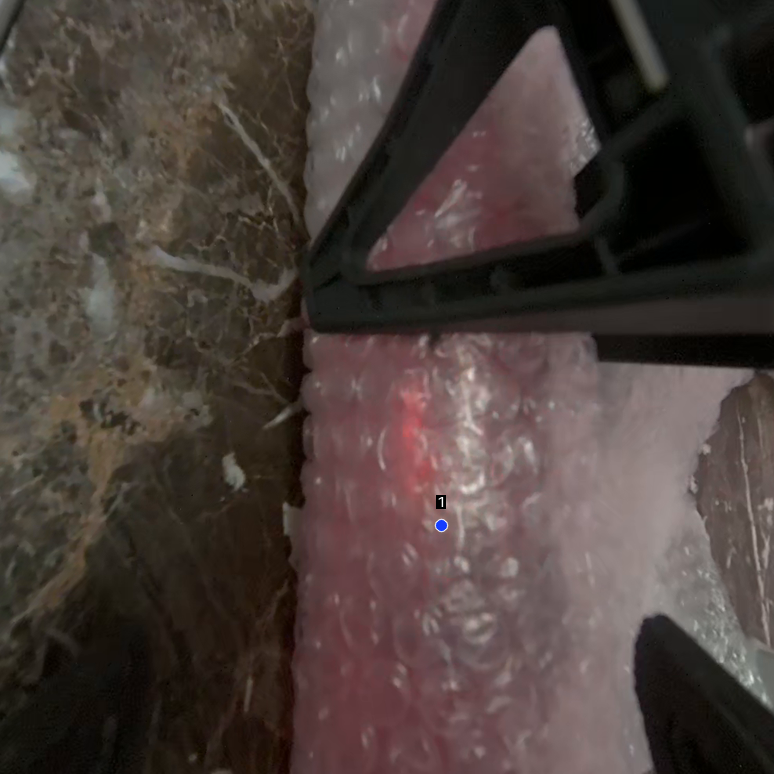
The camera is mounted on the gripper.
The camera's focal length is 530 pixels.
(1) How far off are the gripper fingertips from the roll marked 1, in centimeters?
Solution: 2.2 cm.
